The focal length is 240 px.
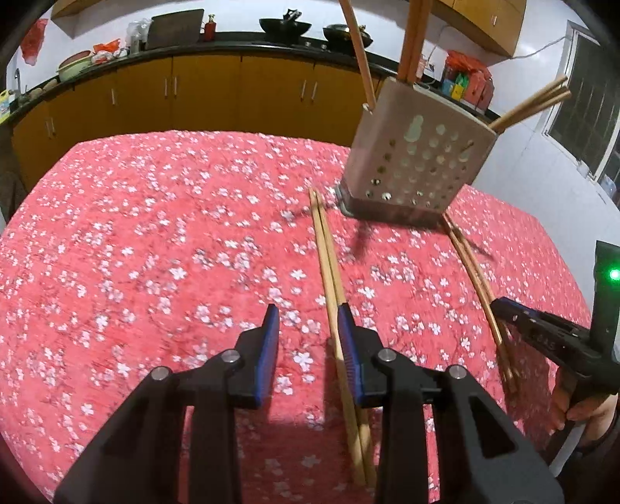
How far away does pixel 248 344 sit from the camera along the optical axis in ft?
0.286

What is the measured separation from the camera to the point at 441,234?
26.8 cm

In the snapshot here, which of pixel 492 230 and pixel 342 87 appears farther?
pixel 342 87

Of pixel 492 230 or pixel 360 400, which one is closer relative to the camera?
pixel 360 400

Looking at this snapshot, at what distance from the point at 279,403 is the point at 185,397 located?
73mm

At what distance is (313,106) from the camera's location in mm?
1160

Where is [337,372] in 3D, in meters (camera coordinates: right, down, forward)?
(0.018, 0.077, 0.140)

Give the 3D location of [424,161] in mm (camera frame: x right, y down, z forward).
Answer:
(109, -87, 195)

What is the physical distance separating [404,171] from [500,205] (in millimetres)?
436

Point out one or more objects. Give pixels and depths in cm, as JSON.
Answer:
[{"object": "holder", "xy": [413, 155], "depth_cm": 19.0}]

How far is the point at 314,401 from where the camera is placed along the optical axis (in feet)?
0.409

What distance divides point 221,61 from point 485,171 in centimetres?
209.2

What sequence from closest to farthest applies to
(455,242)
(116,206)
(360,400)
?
(360,400) < (116,206) < (455,242)

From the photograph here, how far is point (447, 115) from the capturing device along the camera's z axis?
0.503 feet

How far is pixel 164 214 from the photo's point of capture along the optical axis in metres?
0.194

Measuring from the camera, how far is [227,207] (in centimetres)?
21.7

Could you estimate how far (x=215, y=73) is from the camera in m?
0.912

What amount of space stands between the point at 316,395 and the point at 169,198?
0.723 feet
